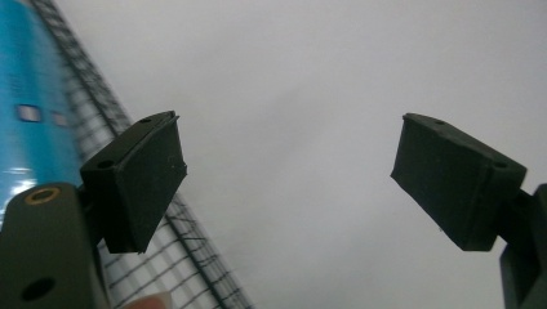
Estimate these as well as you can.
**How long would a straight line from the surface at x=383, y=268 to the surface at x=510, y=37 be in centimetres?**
24.7

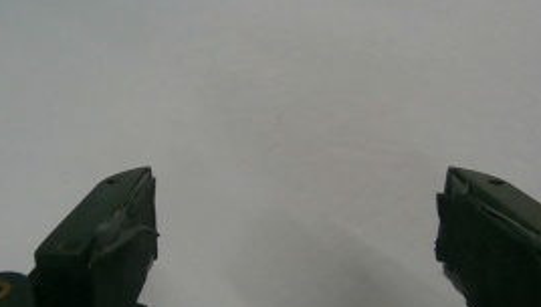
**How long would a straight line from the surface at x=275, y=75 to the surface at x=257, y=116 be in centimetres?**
2.0

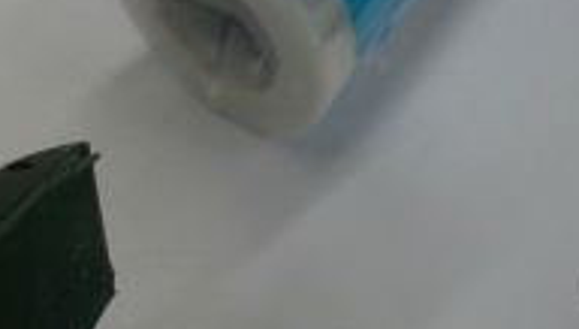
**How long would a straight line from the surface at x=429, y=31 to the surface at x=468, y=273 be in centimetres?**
7.4

